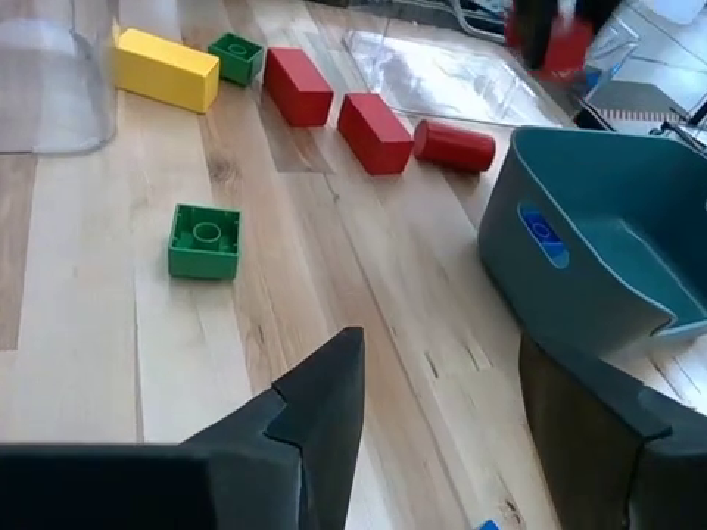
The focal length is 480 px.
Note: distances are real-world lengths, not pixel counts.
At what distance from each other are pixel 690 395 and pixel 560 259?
13.9 cm

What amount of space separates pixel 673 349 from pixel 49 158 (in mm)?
413

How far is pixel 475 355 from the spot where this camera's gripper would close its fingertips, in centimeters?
17.0

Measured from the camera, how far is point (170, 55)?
328mm

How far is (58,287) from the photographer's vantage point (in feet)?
0.75

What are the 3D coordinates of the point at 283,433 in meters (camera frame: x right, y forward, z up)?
(-0.009, 0.062, -0.022)

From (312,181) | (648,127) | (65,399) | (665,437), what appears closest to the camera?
(665,437)

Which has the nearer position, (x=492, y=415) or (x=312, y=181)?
(x=492, y=415)

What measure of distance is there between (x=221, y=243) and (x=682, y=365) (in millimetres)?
308

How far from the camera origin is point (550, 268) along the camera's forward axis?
0.26 metres

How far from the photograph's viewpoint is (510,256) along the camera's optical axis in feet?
0.95

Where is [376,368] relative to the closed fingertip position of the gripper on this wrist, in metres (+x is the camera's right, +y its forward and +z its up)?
(-0.008, 0.136, -0.034)

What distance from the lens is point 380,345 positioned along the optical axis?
0.26 meters

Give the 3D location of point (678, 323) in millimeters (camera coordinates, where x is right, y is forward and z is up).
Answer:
(238, 330, -43)

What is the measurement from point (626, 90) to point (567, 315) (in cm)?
403.3

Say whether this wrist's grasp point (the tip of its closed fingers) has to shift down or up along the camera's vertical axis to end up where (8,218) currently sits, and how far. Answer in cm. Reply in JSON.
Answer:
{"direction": "up", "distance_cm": 4.2}

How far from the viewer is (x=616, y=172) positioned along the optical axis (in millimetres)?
358

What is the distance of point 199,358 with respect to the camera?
224 mm

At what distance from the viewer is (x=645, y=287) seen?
1.148 ft

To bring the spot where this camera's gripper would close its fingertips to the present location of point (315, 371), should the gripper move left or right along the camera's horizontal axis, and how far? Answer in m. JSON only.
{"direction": "left", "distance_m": 0.026}

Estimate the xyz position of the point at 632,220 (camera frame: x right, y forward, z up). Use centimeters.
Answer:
(24.1, 39.4, 3.9)

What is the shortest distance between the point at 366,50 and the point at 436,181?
0.667 feet

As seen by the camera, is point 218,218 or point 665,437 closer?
point 665,437

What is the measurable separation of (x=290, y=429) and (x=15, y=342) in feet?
0.64

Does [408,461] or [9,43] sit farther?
[9,43]

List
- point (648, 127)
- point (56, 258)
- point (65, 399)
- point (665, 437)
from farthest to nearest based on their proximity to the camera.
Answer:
point (648, 127)
point (56, 258)
point (65, 399)
point (665, 437)

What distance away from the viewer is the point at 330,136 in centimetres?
37.0
